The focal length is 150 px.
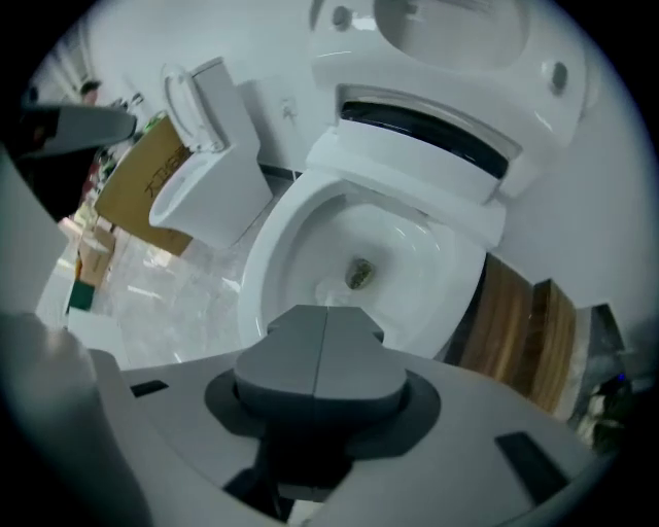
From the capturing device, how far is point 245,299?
0.778 feet

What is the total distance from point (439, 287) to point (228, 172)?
30.91 inches

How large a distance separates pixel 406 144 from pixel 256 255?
1.011 ft

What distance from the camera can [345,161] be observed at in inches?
10.46

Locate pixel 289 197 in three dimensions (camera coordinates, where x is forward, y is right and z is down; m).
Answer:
(0.295, -0.072, -0.139)

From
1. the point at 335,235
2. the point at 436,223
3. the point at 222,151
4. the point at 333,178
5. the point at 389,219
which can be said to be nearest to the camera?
the point at 436,223

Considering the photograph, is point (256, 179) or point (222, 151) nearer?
point (222, 151)

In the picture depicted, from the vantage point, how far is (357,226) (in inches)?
15.67

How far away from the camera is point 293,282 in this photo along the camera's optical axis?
1.145 ft

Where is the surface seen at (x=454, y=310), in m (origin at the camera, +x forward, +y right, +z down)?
(0.187, 0.191, 0.066)

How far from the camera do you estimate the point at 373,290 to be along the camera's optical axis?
398 millimetres

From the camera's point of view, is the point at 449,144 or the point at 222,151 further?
the point at 222,151

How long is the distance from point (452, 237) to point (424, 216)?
76 millimetres

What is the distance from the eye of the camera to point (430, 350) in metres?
0.18

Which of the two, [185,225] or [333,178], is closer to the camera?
[333,178]

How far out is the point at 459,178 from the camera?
178mm

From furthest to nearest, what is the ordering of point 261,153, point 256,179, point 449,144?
1. point 261,153
2. point 256,179
3. point 449,144

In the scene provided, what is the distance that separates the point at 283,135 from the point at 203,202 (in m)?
0.46

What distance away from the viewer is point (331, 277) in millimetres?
430

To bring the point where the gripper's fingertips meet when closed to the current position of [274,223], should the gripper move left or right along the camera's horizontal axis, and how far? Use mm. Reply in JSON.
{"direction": "left", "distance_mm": 88}

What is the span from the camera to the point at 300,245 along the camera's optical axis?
34.9 centimetres

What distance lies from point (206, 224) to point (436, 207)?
802 mm

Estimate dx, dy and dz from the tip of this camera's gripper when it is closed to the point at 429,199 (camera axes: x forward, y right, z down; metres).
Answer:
(0.112, 0.180, -0.164)

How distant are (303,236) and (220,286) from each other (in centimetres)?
64.9

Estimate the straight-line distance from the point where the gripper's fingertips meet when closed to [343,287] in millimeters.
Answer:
337

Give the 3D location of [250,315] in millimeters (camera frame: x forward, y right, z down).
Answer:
(230, -120, 79)

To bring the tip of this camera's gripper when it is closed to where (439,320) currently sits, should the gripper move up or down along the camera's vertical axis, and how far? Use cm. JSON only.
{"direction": "down", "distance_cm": 2.6}
